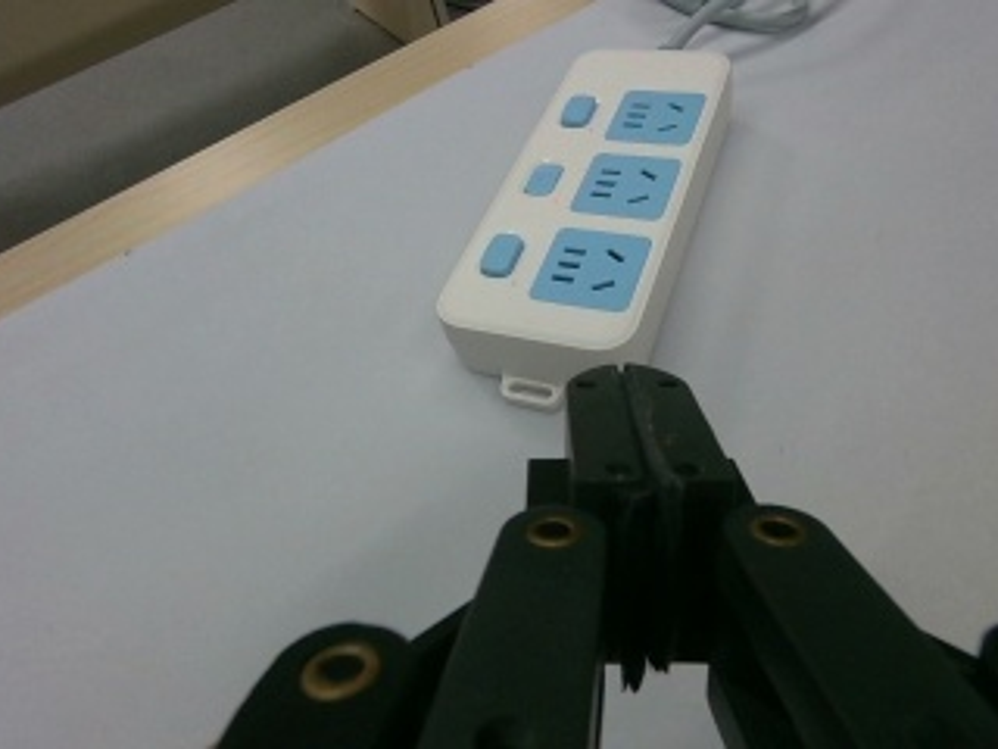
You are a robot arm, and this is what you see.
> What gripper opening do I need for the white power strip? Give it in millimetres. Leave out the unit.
75
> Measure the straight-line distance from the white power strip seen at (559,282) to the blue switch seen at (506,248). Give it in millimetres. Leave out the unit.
25
